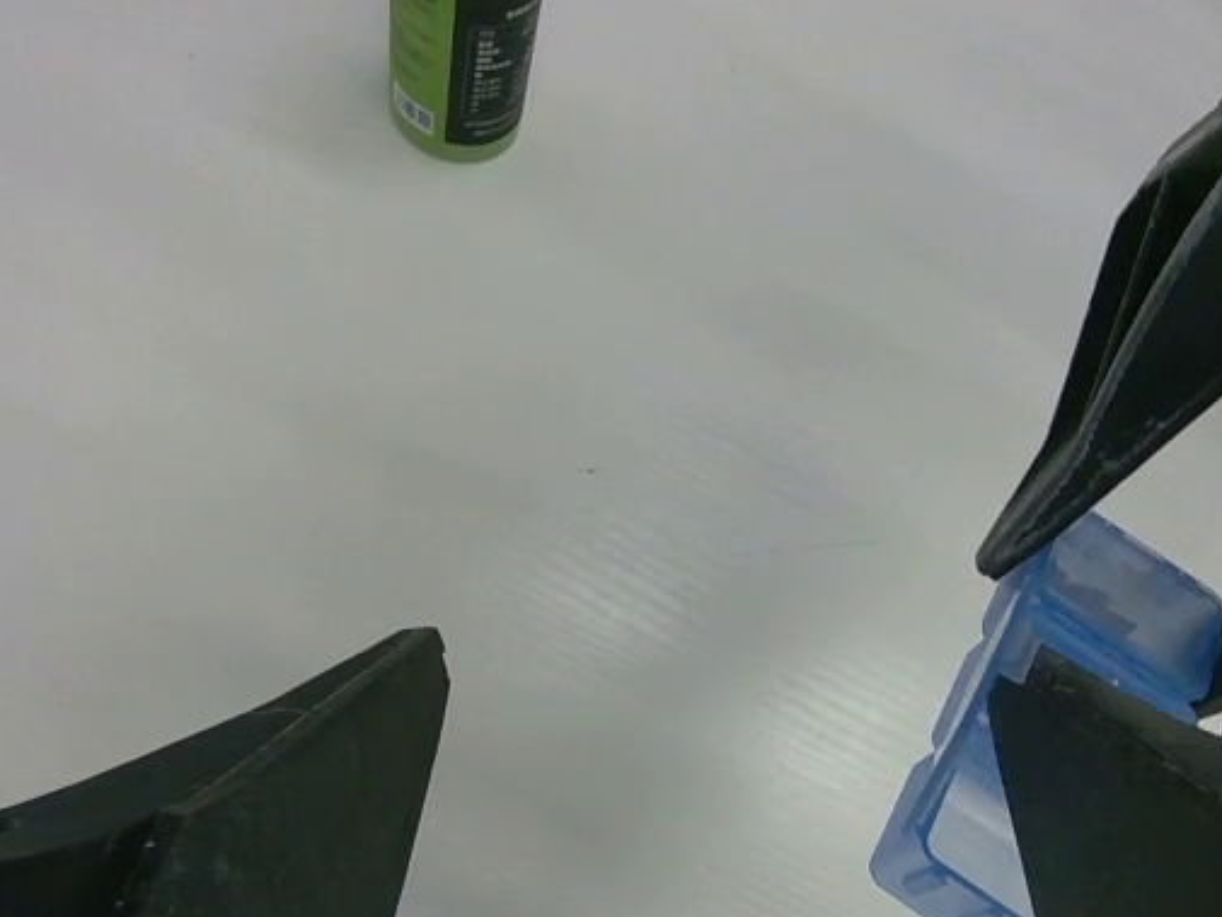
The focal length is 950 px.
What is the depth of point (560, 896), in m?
0.282
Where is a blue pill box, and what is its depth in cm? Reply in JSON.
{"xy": [1097, 598], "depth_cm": 17.5}
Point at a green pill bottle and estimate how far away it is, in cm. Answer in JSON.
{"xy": [463, 10], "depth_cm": 29.7}
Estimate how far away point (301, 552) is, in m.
0.294
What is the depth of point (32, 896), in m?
0.061
